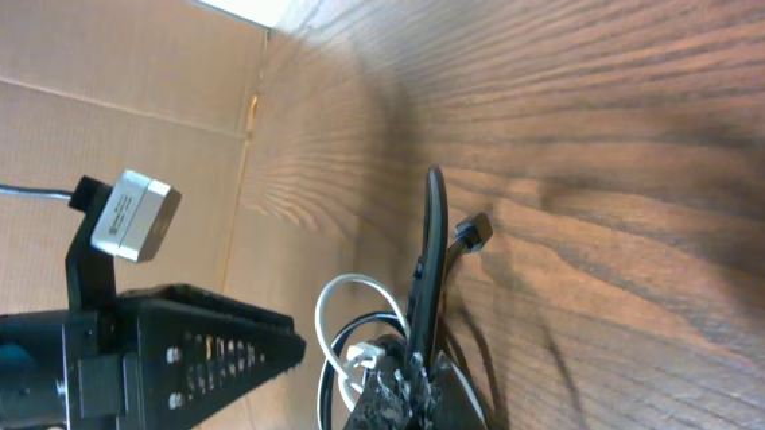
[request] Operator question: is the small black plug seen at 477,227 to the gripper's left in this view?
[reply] No
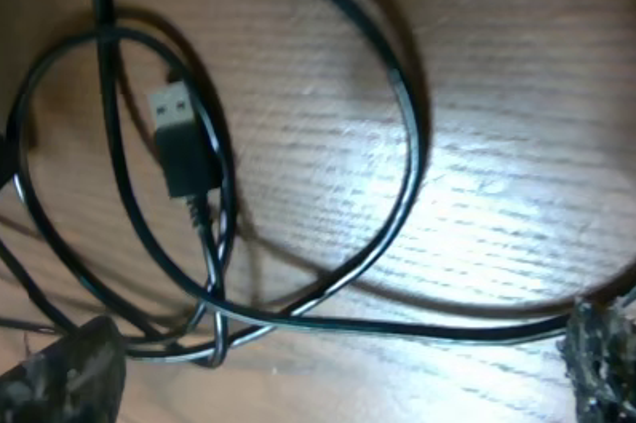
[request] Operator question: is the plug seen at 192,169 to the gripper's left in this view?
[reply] Yes
